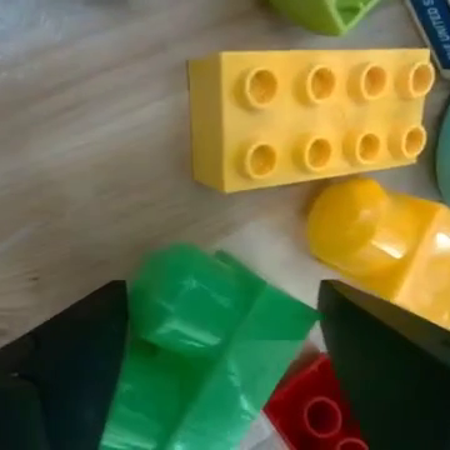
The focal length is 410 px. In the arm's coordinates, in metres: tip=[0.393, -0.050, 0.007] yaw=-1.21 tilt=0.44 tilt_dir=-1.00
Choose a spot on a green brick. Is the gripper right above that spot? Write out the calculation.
Green brick: at (203, 338)
Going straight down, the gripper lands at: (229, 299)
Gap right in the picture ≈ -0.015 m
Gap up in the picture ≈ -0.002 m
Picture right, in the arm's axes = (cos(yaw), sin(yaw)) = (cos(-1.21), sin(-1.21)) = (0.353, -0.936)
Picture up, in the arm's axes = (-sin(yaw), cos(yaw)) = (0.936, 0.353)
Move = gap right * picture right + gap up * picture up = -0.015 * (0.353, -0.936) + (-0.002) * (0.936, 0.353) = (-0.007, 0.013) m
Target = tip + move = (0.393, -0.050) + (-0.007, 0.013) = (0.386, -0.037) m
Distance to move = sqrt((-0.007)^2 + 0.013^2) = 0.015 m
Lined up (within 0.02 m)? 0.015 < 0.02, so yes
